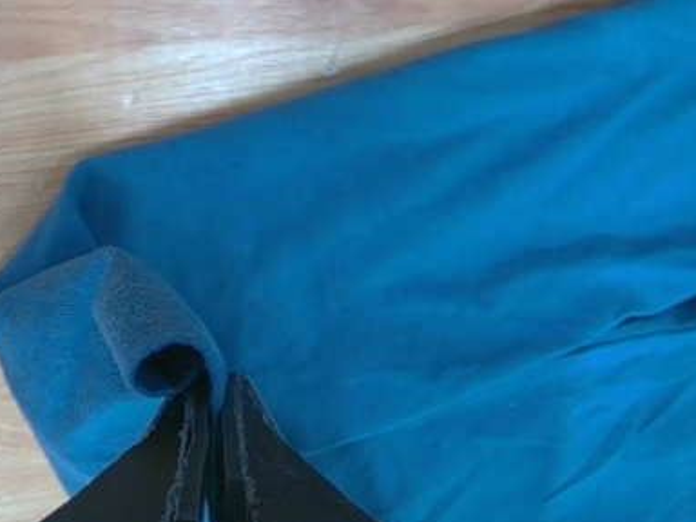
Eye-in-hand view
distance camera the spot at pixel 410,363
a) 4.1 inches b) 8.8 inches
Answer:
b
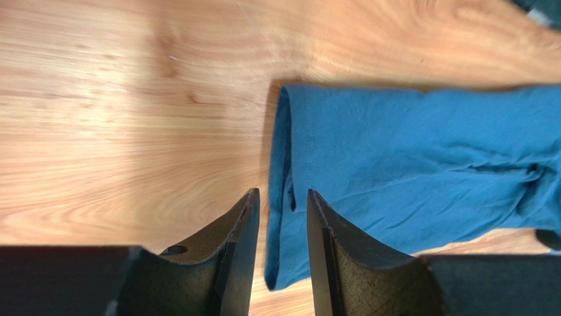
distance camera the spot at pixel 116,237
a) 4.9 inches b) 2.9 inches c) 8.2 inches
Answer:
c
